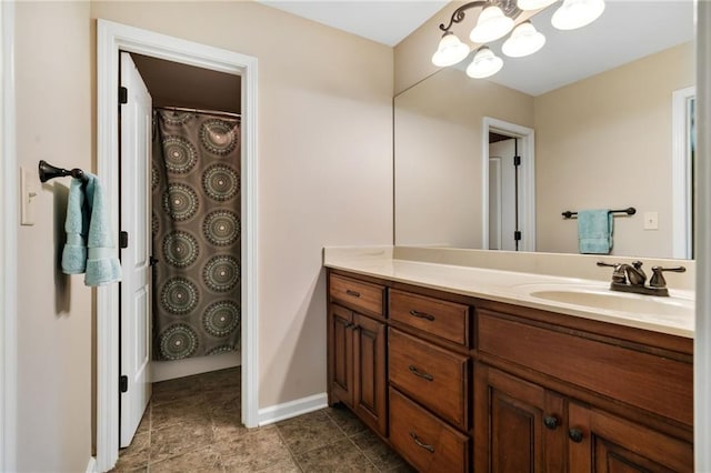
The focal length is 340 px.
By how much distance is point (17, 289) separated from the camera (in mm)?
787

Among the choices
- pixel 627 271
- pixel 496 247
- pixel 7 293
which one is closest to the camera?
pixel 7 293

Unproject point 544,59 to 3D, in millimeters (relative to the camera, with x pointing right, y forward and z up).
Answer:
(878, 1590, 822)

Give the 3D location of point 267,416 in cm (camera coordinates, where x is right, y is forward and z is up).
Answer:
(-51, 196, -103)

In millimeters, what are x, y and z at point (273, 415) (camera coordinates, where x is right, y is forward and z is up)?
(-472, 1981, -1037)

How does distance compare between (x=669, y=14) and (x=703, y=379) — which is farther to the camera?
(x=669, y=14)

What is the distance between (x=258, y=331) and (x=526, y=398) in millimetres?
1429

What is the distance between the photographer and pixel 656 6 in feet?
4.03

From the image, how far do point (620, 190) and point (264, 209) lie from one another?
1676 millimetres

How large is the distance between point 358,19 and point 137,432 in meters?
2.70

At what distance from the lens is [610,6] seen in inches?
53.0

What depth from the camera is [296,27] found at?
208 centimetres

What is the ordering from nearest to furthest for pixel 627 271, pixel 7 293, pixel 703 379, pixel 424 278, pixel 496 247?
pixel 703 379, pixel 7 293, pixel 627 271, pixel 424 278, pixel 496 247

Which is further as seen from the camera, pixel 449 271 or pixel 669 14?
pixel 449 271

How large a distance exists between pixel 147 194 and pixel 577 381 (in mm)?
2278

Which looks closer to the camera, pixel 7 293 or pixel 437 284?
pixel 7 293

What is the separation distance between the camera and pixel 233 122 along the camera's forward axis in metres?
2.74

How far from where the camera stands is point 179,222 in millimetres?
2572

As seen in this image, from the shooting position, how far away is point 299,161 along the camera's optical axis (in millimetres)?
2072

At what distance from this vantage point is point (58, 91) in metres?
1.12

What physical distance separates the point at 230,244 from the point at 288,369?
1181mm

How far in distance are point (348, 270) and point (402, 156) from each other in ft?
3.21

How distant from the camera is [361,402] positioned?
1.77 m
